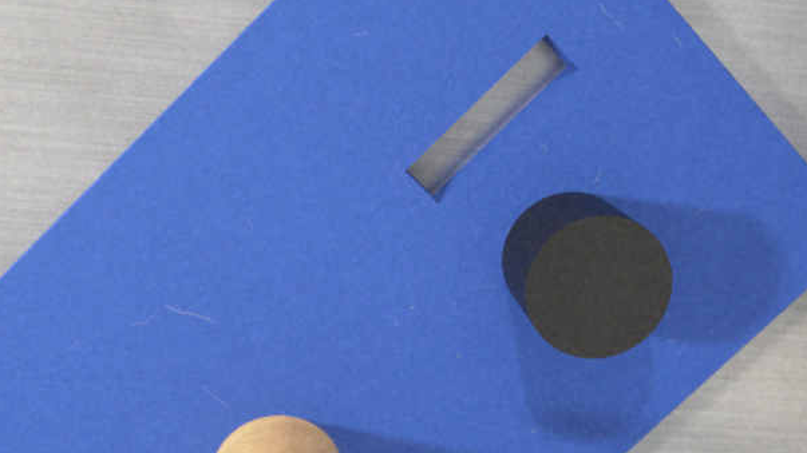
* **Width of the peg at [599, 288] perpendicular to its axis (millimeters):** 34 millimeters
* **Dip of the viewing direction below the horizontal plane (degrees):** 73°
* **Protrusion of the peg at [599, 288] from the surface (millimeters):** 23 millimeters
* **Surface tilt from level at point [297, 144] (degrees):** 0°
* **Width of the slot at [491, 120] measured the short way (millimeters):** 12 millimeters
